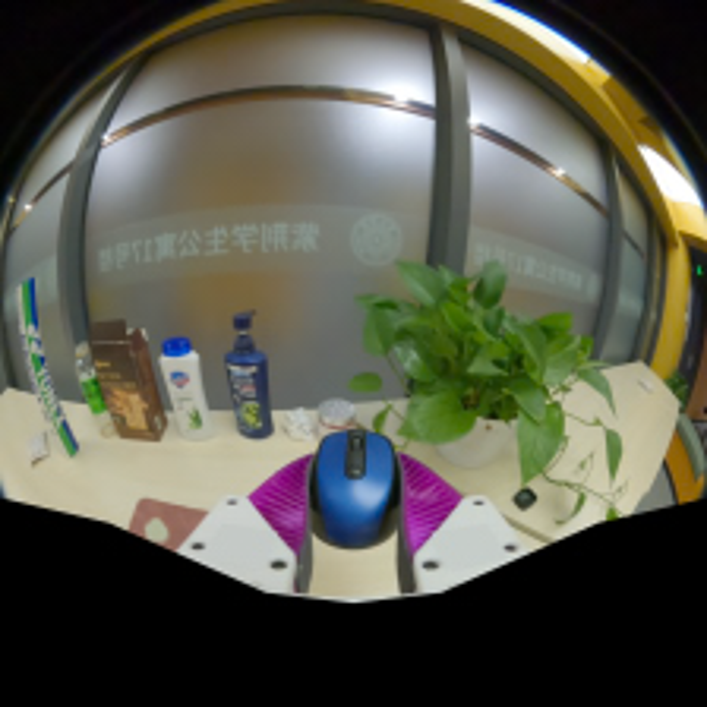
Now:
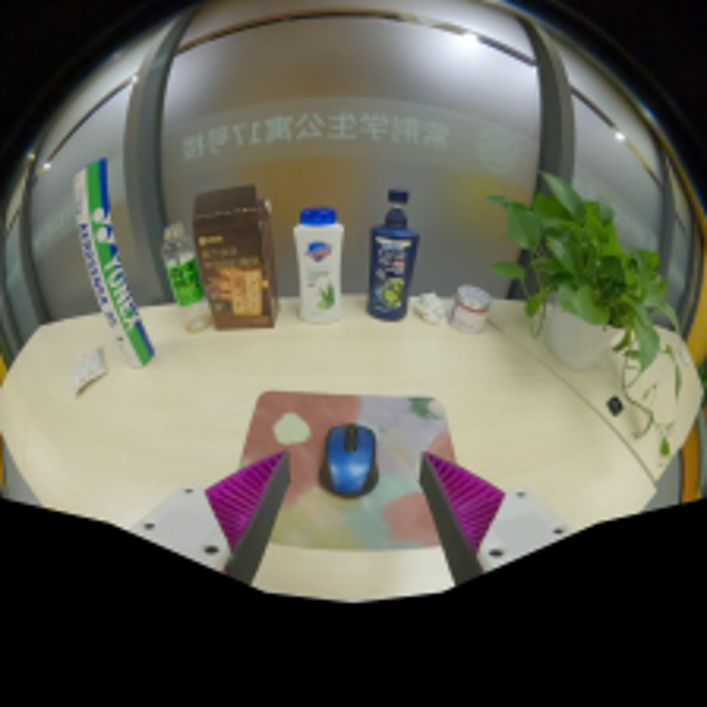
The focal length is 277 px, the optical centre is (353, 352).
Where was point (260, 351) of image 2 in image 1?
[145, 462]
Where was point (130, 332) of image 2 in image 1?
[59, 429]
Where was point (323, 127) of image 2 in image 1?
[200, 244]
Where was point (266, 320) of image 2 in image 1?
[153, 435]
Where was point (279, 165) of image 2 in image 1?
[166, 284]
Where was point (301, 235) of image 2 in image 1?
[164, 364]
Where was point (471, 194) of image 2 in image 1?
[348, 295]
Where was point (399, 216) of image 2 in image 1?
[245, 342]
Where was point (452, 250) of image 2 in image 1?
[335, 356]
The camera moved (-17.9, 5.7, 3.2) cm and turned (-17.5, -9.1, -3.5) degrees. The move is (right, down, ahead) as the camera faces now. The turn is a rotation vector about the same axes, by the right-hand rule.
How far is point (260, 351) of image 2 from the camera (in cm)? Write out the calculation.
In image 1: (145, 462)
Lens distortion: too large to triangulate
Depth by eye ≈ 44.2 cm
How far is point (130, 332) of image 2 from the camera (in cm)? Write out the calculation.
In image 1: (59, 429)
Lens distortion: too large to triangulate
Depth by eye ≈ 35.4 cm
